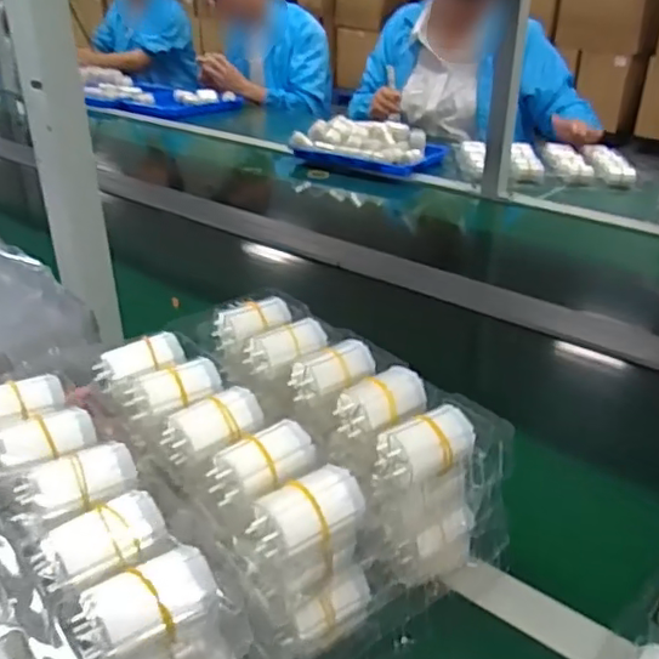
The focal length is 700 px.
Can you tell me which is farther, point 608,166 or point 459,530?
point 608,166

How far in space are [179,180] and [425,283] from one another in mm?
1654

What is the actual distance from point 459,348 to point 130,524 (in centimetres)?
112.0

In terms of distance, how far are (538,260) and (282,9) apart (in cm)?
128.2

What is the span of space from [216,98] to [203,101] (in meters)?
0.049

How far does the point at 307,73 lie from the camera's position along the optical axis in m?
2.065

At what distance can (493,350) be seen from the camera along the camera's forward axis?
58.51 inches

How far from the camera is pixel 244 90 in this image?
6.666 ft

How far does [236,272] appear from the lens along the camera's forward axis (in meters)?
1.435

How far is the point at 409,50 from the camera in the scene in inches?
69.29

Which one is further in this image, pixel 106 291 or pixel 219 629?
pixel 106 291

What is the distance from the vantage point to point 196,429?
1.441ft

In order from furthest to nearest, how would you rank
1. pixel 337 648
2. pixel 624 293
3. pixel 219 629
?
1. pixel 624 293
2. pixel 337 648
3. pixel 219 629

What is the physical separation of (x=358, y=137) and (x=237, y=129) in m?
0.724

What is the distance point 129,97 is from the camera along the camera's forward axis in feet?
6.346

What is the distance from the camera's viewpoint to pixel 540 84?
1.672 metres

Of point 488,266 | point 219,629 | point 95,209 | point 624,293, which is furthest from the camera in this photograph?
point 488,266

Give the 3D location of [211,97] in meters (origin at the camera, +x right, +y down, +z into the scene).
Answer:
(-0.332, -0.654, 1.983)

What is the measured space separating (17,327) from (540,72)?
143.6cm

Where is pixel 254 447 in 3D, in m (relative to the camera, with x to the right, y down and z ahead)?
(-0.044, 0.070, 0.410)

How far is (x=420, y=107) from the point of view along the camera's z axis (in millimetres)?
1742

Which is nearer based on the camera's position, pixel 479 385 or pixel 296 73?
pixel 479 385

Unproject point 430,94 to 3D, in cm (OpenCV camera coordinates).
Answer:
(25.4, -59.2, 176.1)
